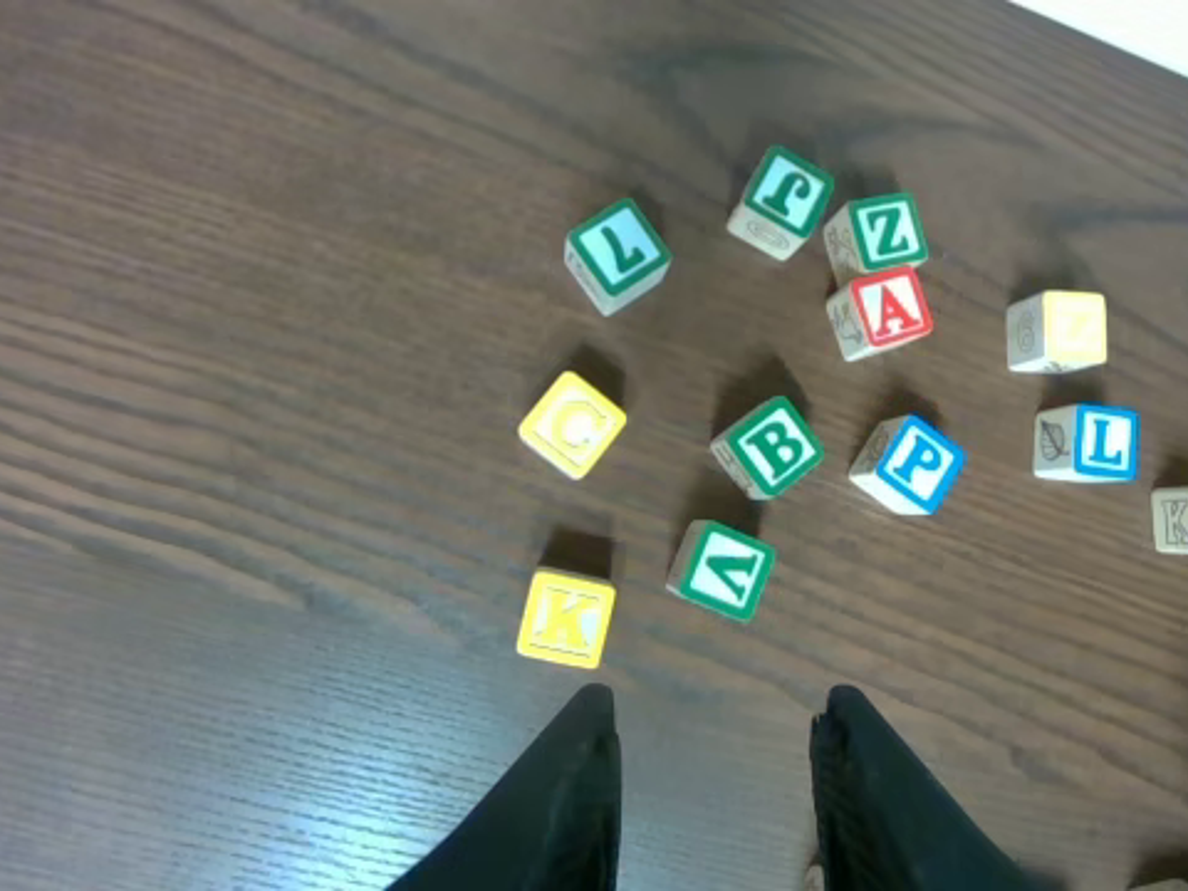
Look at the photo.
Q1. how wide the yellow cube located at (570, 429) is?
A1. approximately 3.1 cm

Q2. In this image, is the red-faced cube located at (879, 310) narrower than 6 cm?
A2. yes

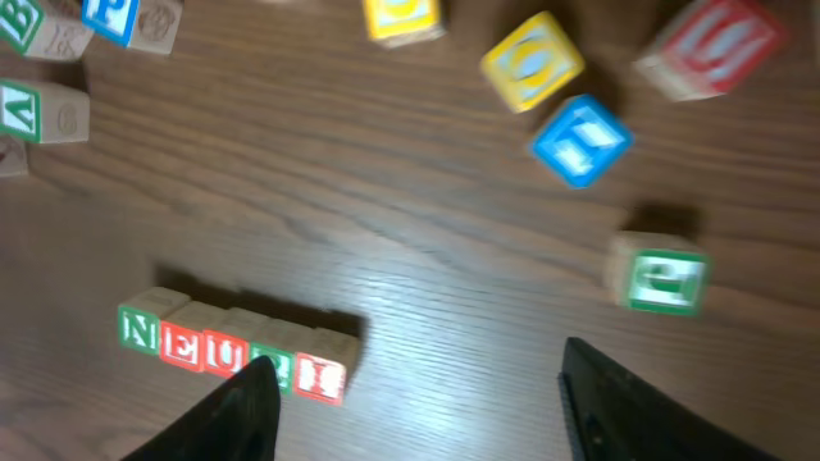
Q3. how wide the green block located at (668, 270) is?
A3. approximately 3.3 cm

